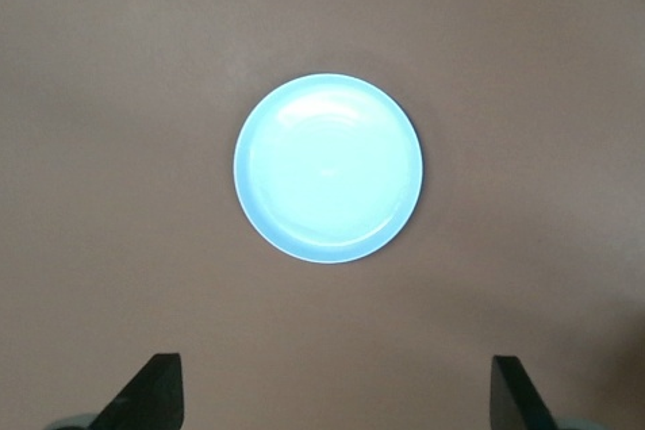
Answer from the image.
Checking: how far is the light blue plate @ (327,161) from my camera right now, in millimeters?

Maybe 526mm.

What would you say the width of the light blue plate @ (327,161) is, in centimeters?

Probably around 18.4cm.

